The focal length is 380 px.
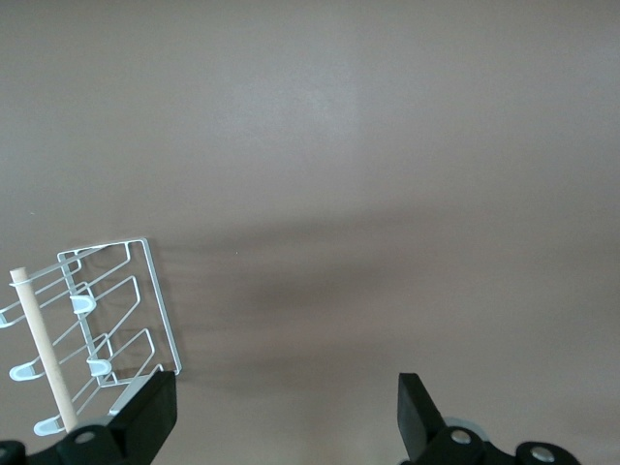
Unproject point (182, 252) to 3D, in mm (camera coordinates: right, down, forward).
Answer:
(-197, 24, 566)

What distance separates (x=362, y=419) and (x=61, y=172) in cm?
61.2

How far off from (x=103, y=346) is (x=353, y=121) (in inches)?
20.52

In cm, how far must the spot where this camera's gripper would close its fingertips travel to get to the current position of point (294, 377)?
48.4

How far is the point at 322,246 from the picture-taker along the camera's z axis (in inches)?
22.35

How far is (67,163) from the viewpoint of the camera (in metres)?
0.534

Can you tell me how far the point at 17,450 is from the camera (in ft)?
0.314

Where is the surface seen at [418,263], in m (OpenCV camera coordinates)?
(0.161, 0.042, 0.577)

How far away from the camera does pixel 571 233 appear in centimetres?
57.0

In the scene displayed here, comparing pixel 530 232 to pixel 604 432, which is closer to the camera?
pixel 530 232

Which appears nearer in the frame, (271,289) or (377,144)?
(377,144)

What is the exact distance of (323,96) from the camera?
1.705 feet

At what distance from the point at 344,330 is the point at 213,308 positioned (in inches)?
8.24

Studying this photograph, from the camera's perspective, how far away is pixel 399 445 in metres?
0.651

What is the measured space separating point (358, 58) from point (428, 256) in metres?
0.303

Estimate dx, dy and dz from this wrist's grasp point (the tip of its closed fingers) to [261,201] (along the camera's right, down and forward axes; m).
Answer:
(-0.066, -0.114, 0.386)

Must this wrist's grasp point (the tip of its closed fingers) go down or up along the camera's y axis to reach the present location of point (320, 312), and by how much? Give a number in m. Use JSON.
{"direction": "down", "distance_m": 0.057}

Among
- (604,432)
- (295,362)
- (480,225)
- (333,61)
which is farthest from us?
(604,432)

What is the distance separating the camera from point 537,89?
1.714 feet

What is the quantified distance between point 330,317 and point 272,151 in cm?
26.9

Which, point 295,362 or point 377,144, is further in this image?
point 295,362

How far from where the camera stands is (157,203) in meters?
0.549

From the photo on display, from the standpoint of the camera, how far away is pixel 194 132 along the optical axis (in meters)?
0.527

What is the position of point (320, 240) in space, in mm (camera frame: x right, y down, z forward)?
(11, 6, 566)

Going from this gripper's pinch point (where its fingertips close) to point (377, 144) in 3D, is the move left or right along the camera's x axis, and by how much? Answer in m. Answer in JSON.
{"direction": "right", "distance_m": 0.102}

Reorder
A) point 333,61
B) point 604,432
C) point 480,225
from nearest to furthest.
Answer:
point 333,61 → point 480,225 → point 604,432

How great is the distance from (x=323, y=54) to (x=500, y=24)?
0.796 ft
